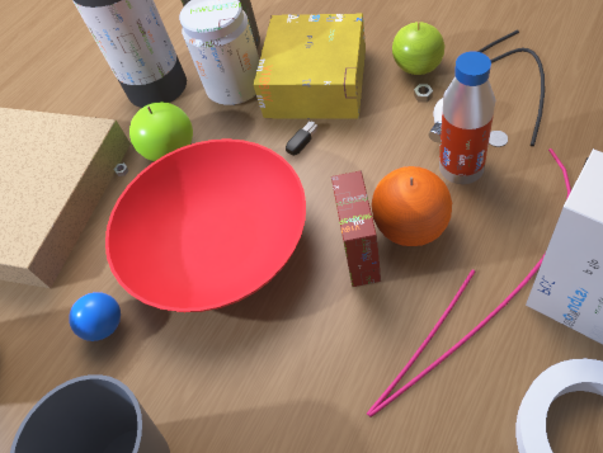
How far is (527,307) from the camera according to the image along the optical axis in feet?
1.654

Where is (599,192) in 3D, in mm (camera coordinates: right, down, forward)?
(202, -23, 371)

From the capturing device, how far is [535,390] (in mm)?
445

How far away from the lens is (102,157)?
0.637 m

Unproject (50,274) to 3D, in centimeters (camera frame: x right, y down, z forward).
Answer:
(-24.3, 4.5, 59.1)

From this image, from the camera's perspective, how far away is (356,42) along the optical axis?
2.099ft

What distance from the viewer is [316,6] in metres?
0.771

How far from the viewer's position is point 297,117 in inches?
26.14

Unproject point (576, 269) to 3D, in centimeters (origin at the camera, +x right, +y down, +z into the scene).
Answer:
(20.6, 3.3, 41.6)

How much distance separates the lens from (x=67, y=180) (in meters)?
0.610

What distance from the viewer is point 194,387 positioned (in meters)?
0.519

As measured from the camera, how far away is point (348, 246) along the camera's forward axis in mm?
478
